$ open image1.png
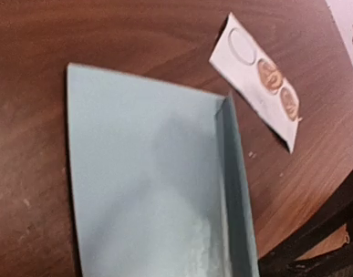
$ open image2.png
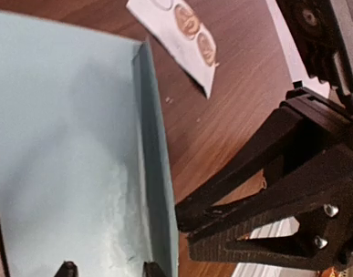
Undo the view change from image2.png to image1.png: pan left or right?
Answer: right
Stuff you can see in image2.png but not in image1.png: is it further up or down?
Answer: down
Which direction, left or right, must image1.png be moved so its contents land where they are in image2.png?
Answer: left
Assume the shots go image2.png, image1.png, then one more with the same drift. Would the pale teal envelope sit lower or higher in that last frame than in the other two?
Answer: lower
